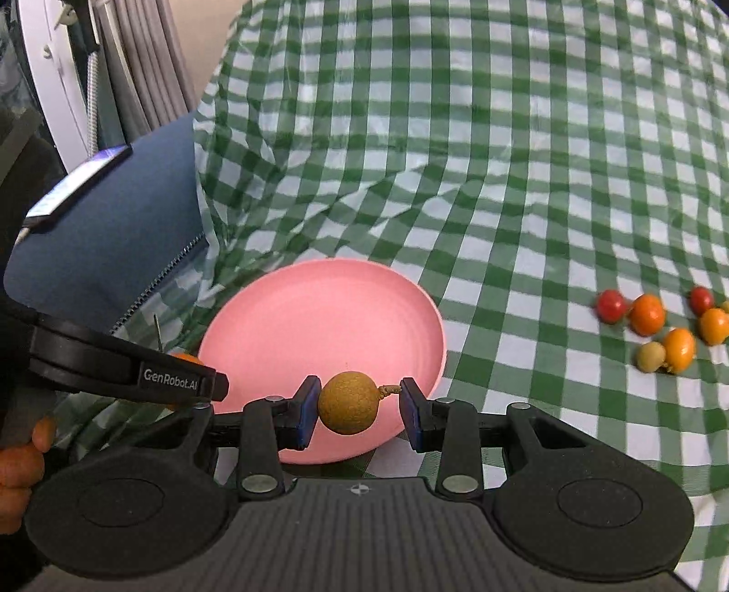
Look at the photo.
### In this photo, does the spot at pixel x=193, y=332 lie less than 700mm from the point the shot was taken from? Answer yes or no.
yes

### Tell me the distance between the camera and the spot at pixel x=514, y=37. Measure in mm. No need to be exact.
357mm

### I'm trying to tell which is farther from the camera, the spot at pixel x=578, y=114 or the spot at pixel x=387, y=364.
the spot at pixel x=578, y=114

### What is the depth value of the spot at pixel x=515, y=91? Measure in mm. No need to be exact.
400mm

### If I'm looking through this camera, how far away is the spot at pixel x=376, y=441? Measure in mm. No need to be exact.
205mm

